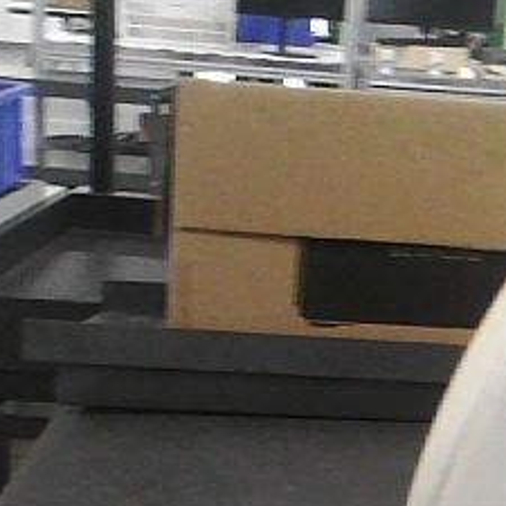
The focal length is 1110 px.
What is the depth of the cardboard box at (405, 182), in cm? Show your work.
Physical size ≈ 21.1 cm
Edges: (397, 337), (411, 95)
Size in pixels = sqrt((411 - 397)^2 + (337 - 95)^2) = 242 px
Distance = focal length * physical size / size in pixels = 1110 * 21.1 / 242 = 96.8 cm
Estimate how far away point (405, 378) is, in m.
0.97
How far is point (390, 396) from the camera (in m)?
0.98
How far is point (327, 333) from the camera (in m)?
0.98
